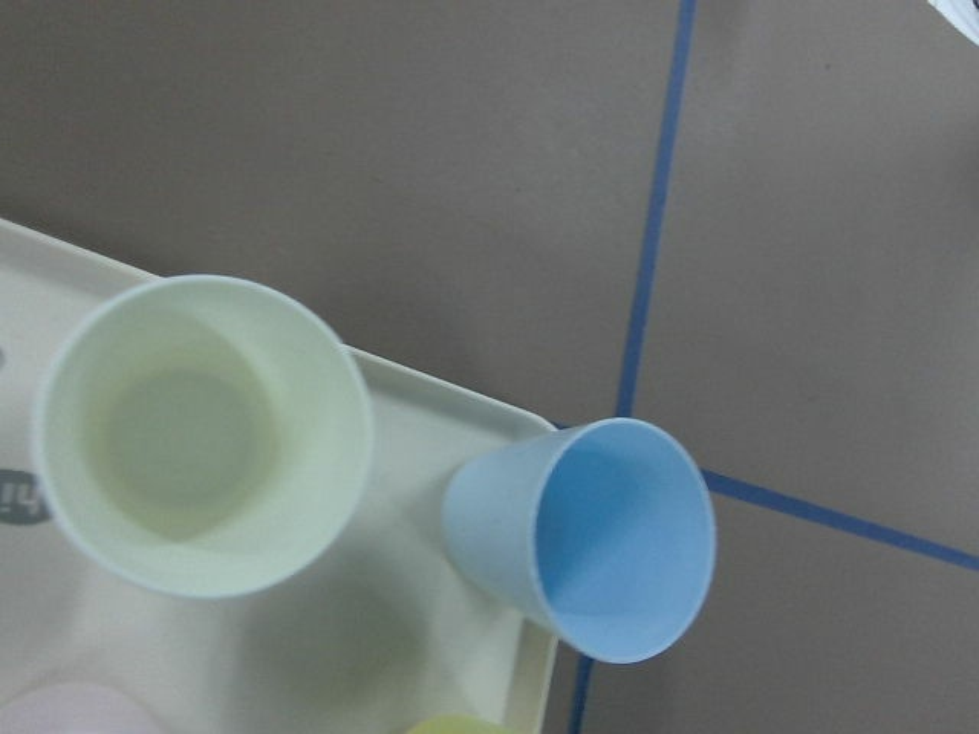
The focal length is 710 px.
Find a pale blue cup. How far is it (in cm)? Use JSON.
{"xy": [583, 523], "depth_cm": 28.9}
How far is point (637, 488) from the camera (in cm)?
26.4
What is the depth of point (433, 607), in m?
0.276
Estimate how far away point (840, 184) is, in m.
0.442
